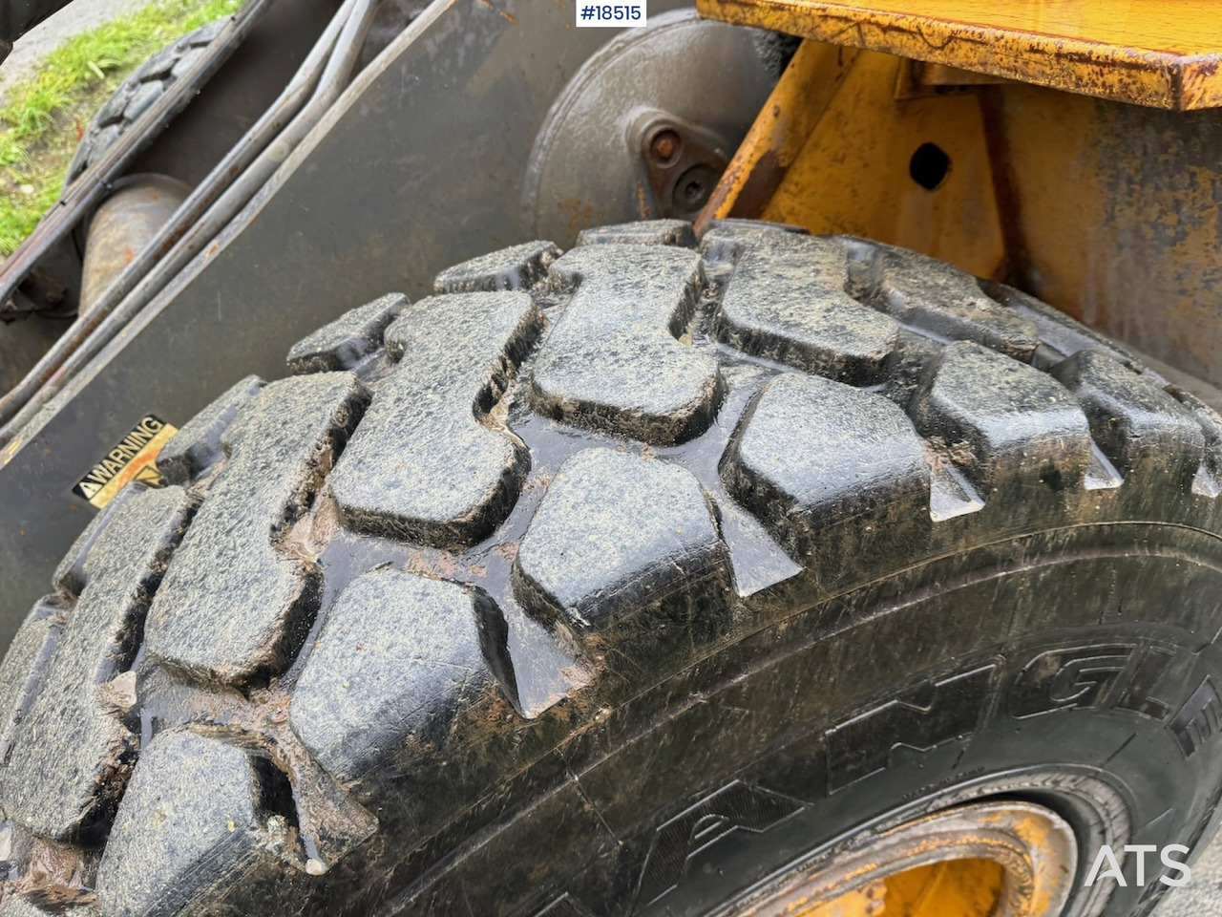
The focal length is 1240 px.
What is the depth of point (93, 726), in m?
0.807
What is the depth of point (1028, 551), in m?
0.863
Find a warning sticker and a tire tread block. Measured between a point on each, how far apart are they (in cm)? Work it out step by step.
Warning sticker: pixel (127, 462), depth ~ 115.5 cm
Tire tread block: pixel (244, 529), depth ~ 83.9 cm
Difference in the image plane ~ 20.8 cm
Depth difference = 115.5 - 83.9 = 31.6 cm
Total distance = sqrt(difference in the image plane**2 + depth difference**2) = sqrt(20.8**2 + 31.6**2) = 37.8 cm
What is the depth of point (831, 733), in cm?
87.0
